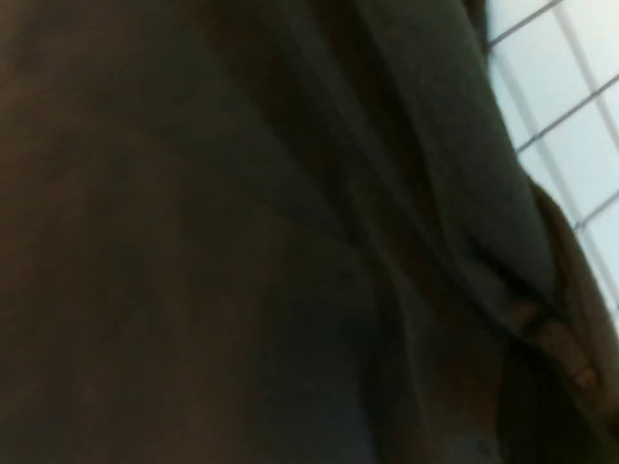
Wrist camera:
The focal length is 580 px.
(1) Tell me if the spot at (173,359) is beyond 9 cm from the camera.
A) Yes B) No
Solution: A
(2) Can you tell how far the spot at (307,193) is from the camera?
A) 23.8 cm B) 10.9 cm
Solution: A
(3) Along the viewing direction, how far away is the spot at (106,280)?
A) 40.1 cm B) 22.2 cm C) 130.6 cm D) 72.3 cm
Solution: B
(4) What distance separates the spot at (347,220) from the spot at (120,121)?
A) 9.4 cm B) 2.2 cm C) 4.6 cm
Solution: A
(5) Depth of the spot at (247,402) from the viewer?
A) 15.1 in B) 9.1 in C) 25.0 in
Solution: B
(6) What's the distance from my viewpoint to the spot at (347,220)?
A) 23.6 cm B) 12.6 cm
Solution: A
